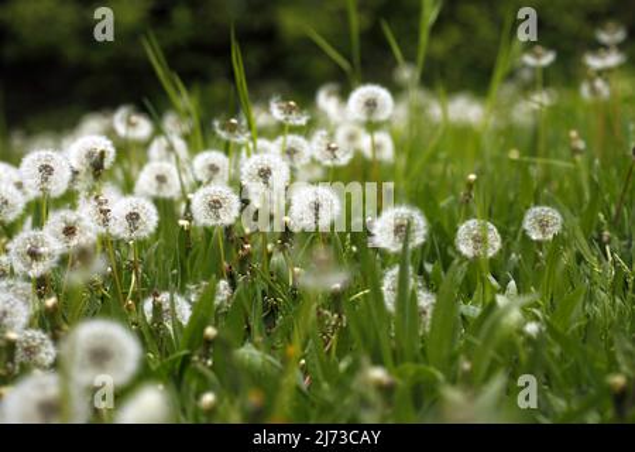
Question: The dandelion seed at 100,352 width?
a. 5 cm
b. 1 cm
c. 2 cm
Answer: a.

